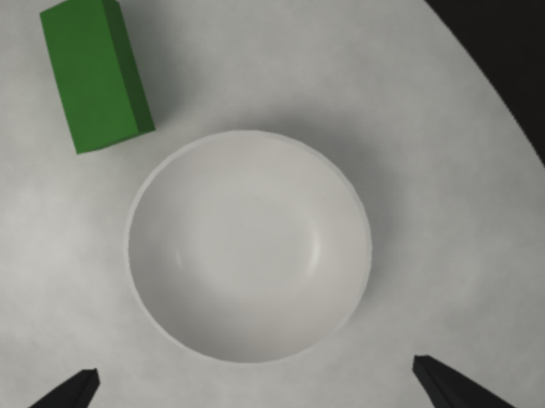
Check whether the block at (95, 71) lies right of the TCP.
No.
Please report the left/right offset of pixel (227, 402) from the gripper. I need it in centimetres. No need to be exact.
2 to the left
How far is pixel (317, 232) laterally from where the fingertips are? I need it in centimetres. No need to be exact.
4 to the right
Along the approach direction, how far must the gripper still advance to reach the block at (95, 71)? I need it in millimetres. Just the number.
110
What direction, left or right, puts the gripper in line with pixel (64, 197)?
left
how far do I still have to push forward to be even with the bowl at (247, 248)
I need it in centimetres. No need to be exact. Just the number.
14
